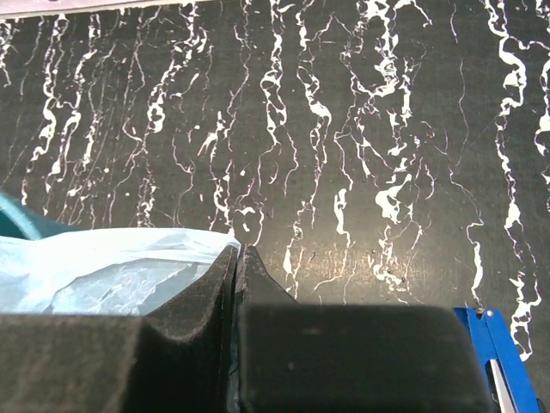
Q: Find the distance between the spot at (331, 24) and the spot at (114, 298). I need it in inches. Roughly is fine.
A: 18 in
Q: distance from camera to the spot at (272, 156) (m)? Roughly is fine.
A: 0.46 m
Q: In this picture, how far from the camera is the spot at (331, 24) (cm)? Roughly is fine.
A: 49 cm
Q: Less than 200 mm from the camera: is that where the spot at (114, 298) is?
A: yes
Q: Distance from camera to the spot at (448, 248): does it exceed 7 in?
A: yes
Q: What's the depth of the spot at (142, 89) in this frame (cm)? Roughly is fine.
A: 51 cm
